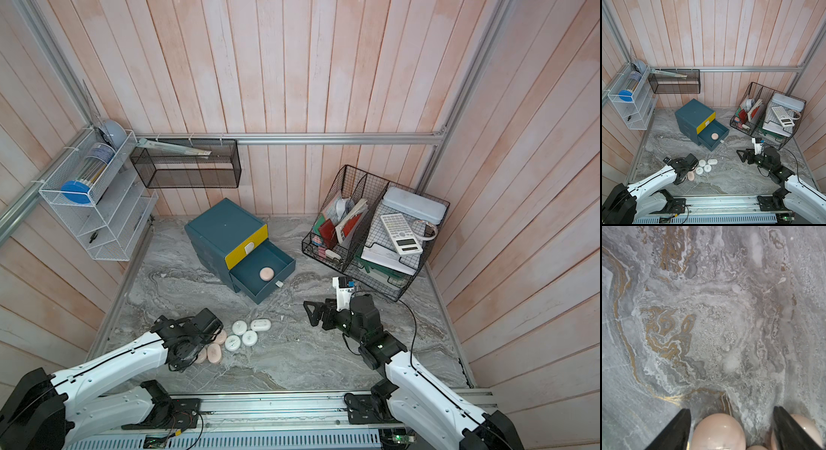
the glossy pale pink earphone case located at (719, 431) from gripper fingertips: 3.1 centimetres
